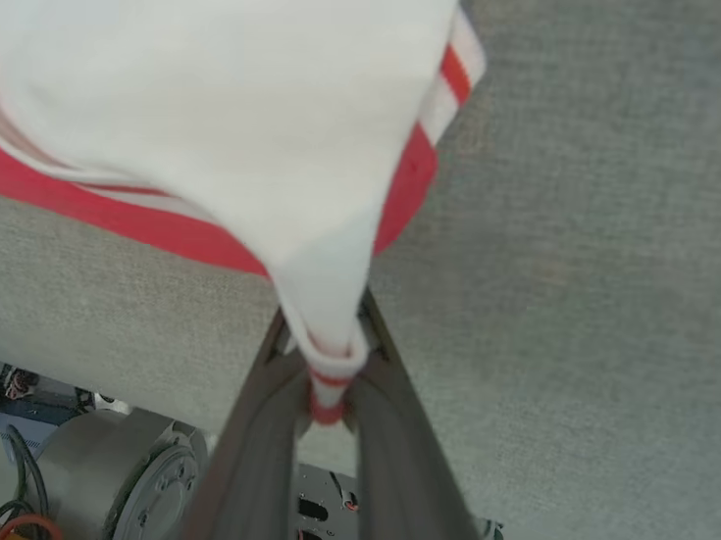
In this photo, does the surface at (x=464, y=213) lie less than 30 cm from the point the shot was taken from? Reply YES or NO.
YES

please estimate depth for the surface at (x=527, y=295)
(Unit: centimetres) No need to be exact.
around 12 cm

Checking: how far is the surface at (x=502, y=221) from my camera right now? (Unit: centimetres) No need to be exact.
around 12 cm

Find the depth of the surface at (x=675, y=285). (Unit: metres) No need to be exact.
around 0.12 m

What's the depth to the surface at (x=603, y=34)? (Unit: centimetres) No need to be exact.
around 10 cm

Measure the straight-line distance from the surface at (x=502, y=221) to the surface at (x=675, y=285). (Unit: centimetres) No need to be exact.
around 4 cm

